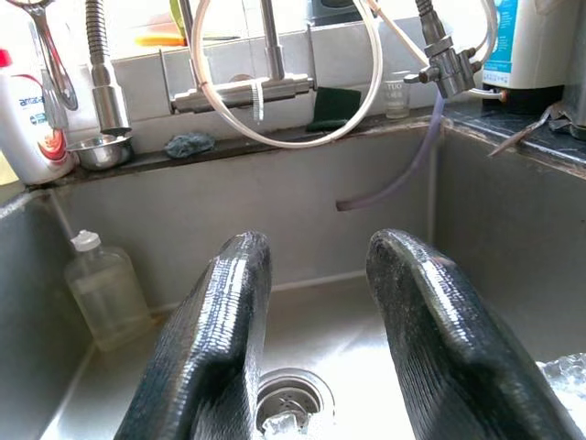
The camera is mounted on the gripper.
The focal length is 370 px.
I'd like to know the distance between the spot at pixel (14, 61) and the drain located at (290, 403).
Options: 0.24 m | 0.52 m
0.52 m

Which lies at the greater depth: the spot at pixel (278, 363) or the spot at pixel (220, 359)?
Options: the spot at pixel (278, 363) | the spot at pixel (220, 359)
the spot at pixel (278, 363)

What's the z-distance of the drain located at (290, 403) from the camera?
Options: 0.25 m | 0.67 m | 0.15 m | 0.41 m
0.41 m

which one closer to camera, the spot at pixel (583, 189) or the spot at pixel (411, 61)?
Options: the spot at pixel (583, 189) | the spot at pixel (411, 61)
the spot at pixel (583, 189)

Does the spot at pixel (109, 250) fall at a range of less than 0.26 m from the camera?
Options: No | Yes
No

